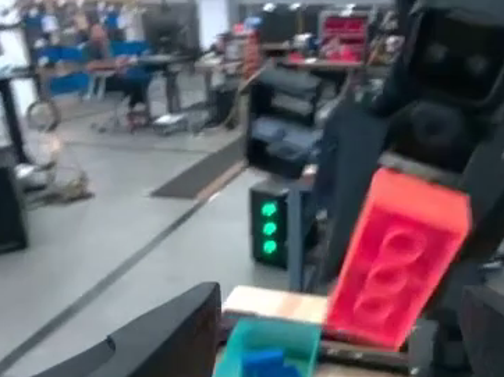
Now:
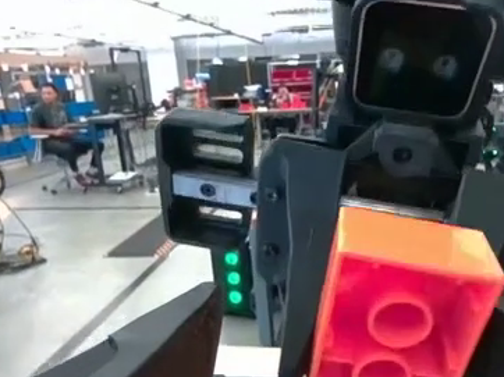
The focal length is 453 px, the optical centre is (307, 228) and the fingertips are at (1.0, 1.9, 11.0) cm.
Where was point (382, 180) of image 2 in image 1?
[414, 145]
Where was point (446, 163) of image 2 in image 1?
[465, 138]
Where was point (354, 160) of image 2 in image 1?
[395, 128]
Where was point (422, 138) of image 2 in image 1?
[450, 117]
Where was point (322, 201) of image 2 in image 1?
[366, 155]
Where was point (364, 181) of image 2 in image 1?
[401, 143]
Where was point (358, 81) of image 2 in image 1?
[408, 66]
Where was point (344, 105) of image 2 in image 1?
[394, 82]
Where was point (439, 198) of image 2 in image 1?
[456, 164]
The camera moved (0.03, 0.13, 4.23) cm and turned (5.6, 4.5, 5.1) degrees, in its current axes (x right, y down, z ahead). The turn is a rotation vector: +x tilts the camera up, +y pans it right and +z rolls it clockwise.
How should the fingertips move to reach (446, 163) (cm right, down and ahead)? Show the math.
Same point in image 1: (465, 138)
Lens distortion: small
With the camera's turn undone = (465, 138) rotated by (-5.6, -4.5, -5.1) degrees = (418, 173)
Parallax in x = 418 − 446 = -28 px
Pixels from centre = 418 − 307 = 111 px
Depth = (focal length × move right − pixels from centre × move ahead) ÷ parallax = (453 × 0.03 − 111 × 4.23) ÷ (-28) = (13.59 − 469.53) ÷ (-28) = -455.94 ÷ (-28) = 16.3 cm
Right of the camera = (x − centre x) × depth ÷ focal length = (446 − 307) × 16.3 ÷ 453 = 5.0 cm
Down from the camera = (y − centre y) × depth ÷ focal length = (163 − 228) × 16.3 ÷ 453 = -2.3 cm
From the fingertips = (right, down, depth) − fingertips = (5.0, -2.3, 16.3) − (1.0, 1.9, 11.0) = (4.0, -4.2, 5.3) cm
Is that point where the fingertips would close? no
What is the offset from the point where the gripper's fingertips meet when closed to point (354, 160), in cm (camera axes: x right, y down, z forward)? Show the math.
Same point in image 1: (395, 128)
Lens distortion: small
With the camera's turn undone = (395, 128) rotated by (-5.6, -4.5, -5.1) degrees = (350, 169)
Parallax in y = 169 − 160 = 9 px, too small to triangulate
Estimated depth ≈ 15.6 cm
Right of the camera = (x − centre x) × depth ÷ focal length = (354 − 307) × 15.6 ÷ 453 = 1.6 cm
Down from the camera = (y − centre y) × depth ÷ focal length = (160 − 228) × 15.6 ÷ 453 = -2.3 cm
From the fingertips = (right, down, depth) − fingertips = (1.6, -2.3, 15.6) − (1.0, 1.9, 11.0) = (0.6, -4.2, 4.6) cm
Is that point where the fingertips would close? no
